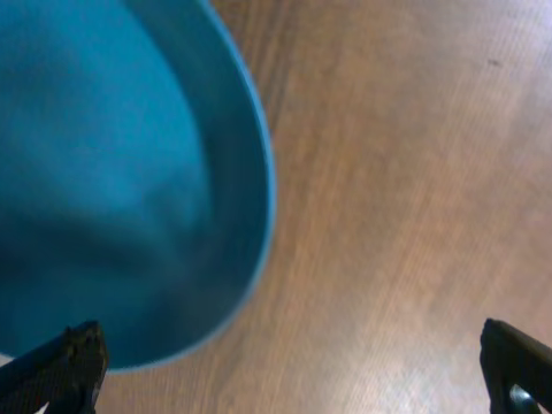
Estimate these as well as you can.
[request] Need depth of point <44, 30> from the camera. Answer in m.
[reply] The depth is 0.164 meters.
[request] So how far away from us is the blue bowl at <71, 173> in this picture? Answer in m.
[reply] I'd say 0.193 meters.
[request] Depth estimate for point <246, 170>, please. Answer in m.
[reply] Point <246, 170> sits about 0.173 meters away.
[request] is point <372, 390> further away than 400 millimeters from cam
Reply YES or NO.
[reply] NO
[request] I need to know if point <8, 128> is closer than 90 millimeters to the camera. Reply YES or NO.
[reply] NO
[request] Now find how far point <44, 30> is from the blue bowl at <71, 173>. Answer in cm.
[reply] That's roughly 6.7 centimeters.
